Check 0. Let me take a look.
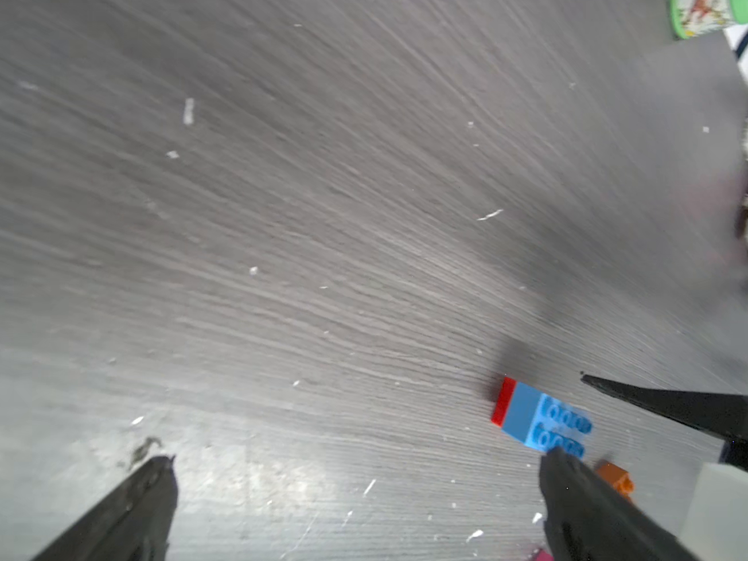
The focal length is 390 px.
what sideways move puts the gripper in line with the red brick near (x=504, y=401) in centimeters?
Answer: The side-to-side move that centers the gripper on the red brick near (x=504, y=401) is 10.2 cm right.
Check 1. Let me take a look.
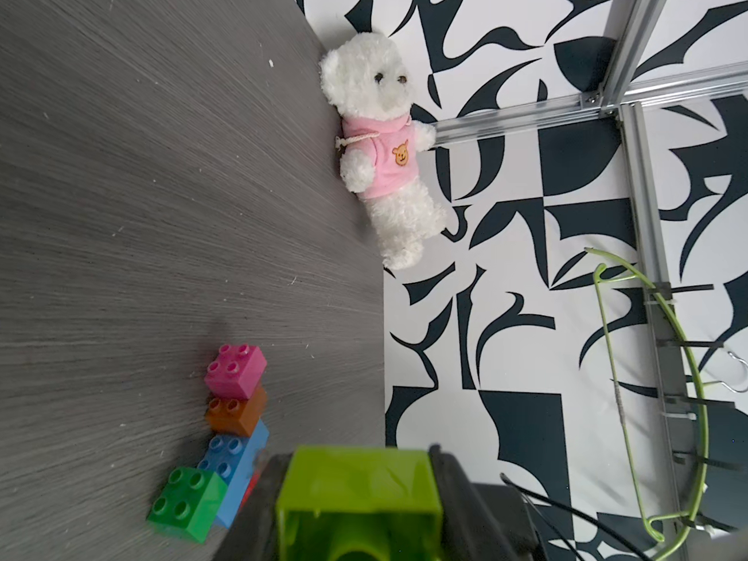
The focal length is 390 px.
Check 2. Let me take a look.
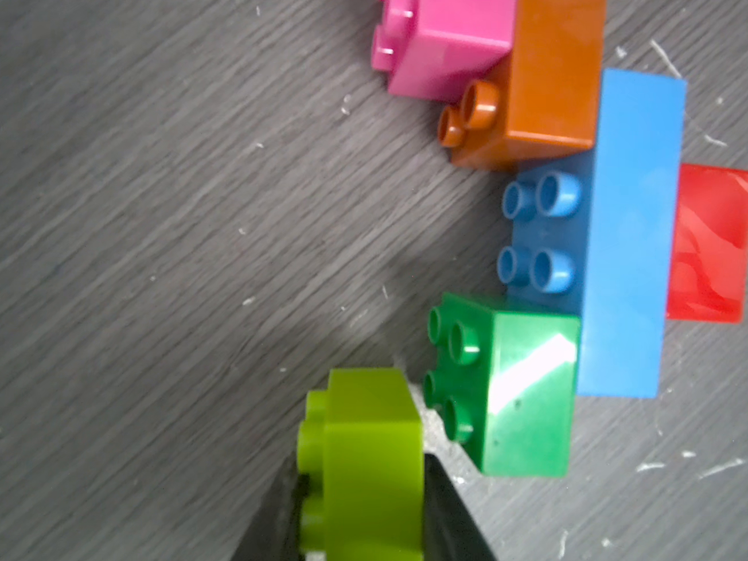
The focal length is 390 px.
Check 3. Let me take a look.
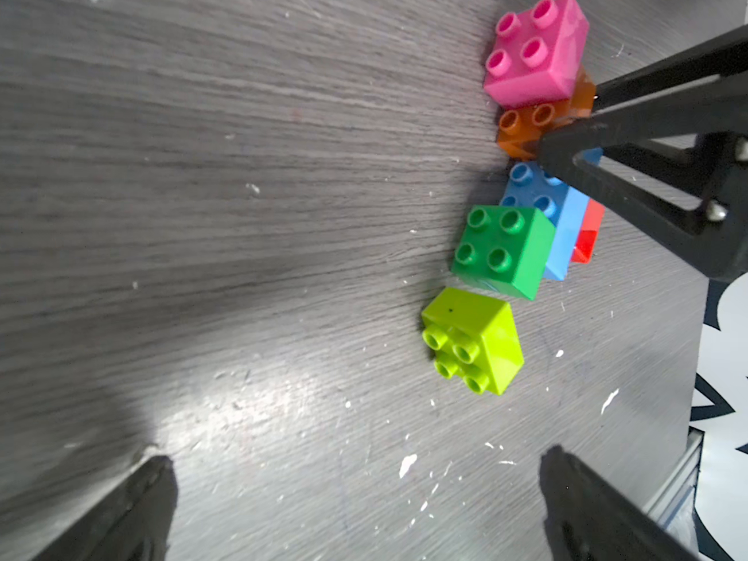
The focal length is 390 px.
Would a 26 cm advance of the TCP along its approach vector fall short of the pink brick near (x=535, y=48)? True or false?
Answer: False.
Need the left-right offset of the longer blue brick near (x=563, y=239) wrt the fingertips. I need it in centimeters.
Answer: Laterally, the longer blue brick near (x=563, y=239) lies away from the gripper tips by 9.0 cm right.
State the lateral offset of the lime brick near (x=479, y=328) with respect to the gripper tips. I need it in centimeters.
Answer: The horizontal offset in the image from the tool tip to the lime brick near (x=479, y=328) is 4.7 cm right.
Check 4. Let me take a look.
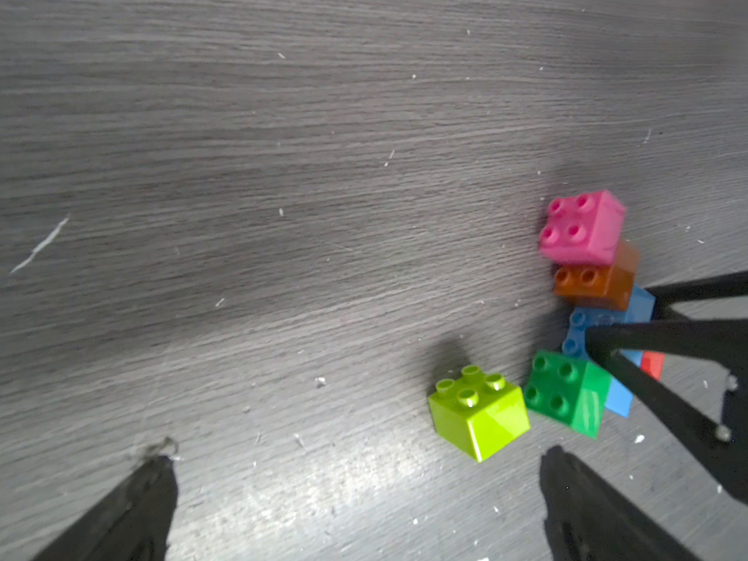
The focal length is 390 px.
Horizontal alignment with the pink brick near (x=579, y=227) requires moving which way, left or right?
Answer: To grasp the pink brick near (x=579, y=227), the jaws have to slide right.
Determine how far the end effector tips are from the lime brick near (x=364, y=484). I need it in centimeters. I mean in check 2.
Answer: Measured from the fingertips, the lime brick near (x=364, y=484) is 2.4 cm away.
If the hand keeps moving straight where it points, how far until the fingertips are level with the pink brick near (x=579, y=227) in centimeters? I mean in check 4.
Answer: Counting only the direction the gripper points, the pink brick near (x=579, y=227) is ahead of the jaw tips by 12.1 cm.
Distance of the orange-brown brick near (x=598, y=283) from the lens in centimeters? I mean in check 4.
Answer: The distance from the camera to the orange-brown brick near (x=598, y=283) comes out to 20.1 cm.
